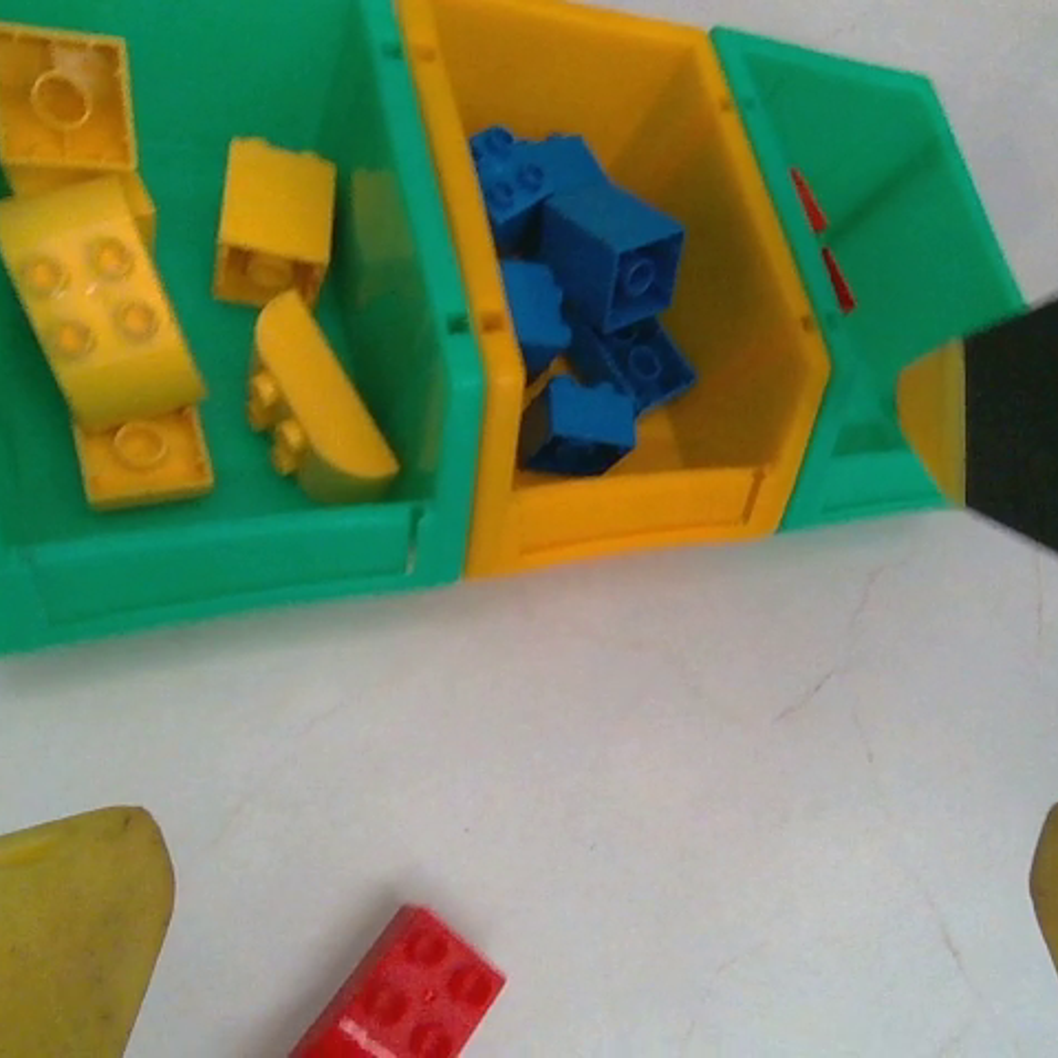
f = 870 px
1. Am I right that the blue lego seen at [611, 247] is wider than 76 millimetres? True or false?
false
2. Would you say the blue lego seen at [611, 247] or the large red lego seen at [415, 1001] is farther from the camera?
blue lego
